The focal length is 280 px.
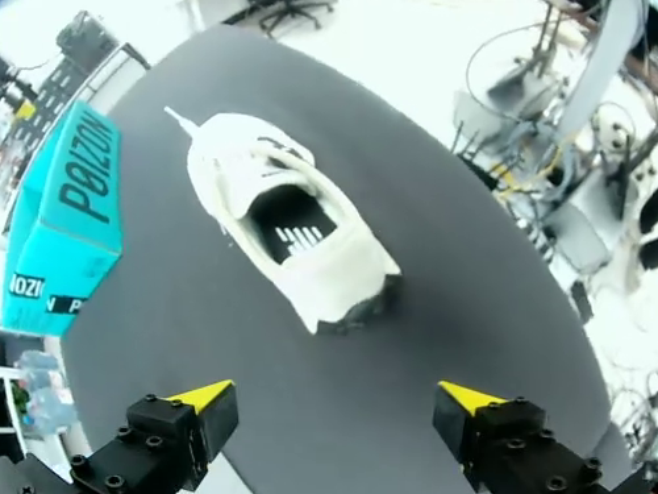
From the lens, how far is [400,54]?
1.386 m

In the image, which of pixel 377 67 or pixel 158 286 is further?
pixel 377 67

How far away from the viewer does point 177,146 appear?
1.226 ft

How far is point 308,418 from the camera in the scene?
209 millimetres

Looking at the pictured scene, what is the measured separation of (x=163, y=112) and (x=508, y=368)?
656 mm

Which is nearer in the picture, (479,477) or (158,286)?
(479,477)

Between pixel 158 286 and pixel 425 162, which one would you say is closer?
pixel 425 162

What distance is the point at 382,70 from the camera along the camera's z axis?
4.445ft

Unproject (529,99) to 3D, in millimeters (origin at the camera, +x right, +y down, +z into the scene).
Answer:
(740, -595, 741)

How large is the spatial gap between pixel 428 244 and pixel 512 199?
864mm

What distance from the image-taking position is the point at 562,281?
0.722 m

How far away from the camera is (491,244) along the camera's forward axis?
0.731 ft

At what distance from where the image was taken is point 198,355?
253 millimetres

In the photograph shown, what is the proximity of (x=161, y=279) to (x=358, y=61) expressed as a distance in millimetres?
1681

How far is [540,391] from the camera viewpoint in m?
0.168

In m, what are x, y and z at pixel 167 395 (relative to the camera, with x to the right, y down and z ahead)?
(-0.187, 0.162, 0.245)

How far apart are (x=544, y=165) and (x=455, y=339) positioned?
3.165 feet
